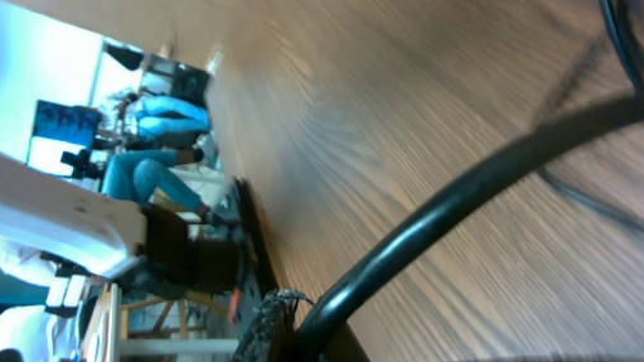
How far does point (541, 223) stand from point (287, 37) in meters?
0.462

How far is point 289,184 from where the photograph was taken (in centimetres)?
49.1

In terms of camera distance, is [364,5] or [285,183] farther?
[285,183]

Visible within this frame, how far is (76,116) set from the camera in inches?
102.58

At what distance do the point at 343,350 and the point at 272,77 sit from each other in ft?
1.883

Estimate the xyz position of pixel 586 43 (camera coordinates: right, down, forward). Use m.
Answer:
(0.148, -0.077, 0.227)

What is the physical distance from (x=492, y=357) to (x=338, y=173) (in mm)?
215

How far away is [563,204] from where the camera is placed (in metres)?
0.222

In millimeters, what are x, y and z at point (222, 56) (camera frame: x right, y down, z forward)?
(-218, -273, 878)

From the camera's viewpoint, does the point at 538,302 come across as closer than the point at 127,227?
Yes

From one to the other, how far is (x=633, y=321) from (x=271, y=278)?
1.132 feet

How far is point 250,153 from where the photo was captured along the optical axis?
617 millimetres

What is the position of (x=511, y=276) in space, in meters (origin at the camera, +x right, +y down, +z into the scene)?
(0.108, 0.055, 0.239)

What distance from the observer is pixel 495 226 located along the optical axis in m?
0.253

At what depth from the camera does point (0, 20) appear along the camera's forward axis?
2453mm

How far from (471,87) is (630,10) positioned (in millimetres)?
98

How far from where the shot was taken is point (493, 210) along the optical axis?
0.257 m

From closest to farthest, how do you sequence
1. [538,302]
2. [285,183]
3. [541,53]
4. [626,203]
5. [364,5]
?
[626,203]
[538,302]
[541,53]
[364,5]
[285,183]

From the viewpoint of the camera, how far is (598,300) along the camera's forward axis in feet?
0.659

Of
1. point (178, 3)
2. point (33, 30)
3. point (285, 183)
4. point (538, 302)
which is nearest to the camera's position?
point (538, 302)

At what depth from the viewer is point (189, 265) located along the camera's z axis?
1.470 ft

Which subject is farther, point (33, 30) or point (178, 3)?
point (33, 30)

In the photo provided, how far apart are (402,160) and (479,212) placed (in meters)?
0.086
